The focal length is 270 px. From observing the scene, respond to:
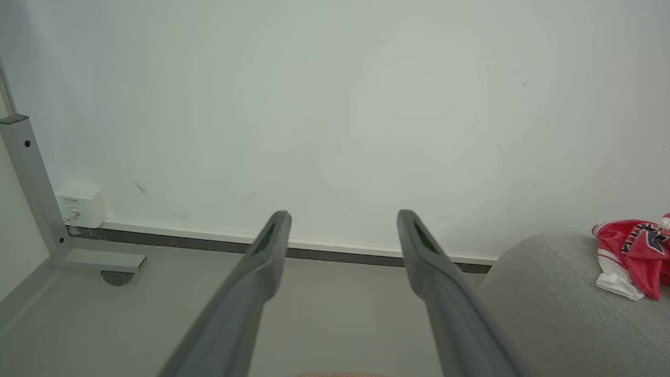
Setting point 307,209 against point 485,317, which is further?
point 307,209

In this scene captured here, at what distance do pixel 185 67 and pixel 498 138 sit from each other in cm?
75.6

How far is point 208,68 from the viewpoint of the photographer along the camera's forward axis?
0.56 m

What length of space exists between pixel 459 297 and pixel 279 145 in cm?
61.8

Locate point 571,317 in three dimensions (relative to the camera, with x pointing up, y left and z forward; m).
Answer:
(-0.224, -0.409, 0.428)

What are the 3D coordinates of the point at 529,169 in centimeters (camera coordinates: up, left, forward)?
(5.4, -55.0, 73.1)

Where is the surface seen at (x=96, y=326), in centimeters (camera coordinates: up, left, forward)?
(-29.1, 50.3, 52.6)

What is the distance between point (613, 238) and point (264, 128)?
73.5cm

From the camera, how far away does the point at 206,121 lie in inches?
23.85

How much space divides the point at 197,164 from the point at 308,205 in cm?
29.6

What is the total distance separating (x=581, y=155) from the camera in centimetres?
72.1

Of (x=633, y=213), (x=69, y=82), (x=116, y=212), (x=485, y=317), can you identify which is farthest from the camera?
(x=633, y=213)

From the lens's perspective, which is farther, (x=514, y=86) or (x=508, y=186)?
(x=508, y=186)

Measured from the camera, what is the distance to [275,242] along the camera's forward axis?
8.8cm

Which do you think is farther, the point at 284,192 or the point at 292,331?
the point at 284,192

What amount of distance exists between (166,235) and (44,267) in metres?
0.25

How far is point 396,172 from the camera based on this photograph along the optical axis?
0.71 metres

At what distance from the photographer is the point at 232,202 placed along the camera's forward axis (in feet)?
2.33

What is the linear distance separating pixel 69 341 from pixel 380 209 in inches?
29.74

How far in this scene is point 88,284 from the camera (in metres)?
0.60

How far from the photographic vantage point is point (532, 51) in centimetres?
58.5

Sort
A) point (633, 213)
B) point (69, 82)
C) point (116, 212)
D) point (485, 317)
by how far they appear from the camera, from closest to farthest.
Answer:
point (485, 317) → point (69, 82) → point (116, 212) → point (633, 213)

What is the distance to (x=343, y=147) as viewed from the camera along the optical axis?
26.07 inches
